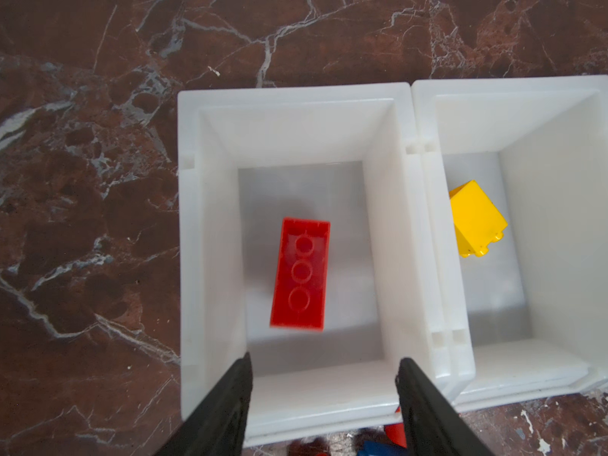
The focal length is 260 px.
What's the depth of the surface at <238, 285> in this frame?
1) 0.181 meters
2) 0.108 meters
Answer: 1) 0.181 meters
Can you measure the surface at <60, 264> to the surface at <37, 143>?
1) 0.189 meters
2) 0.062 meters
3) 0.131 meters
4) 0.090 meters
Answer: 4) 0.090 meters
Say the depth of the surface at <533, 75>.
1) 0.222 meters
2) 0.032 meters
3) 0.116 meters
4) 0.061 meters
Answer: 1) 0.222 meters
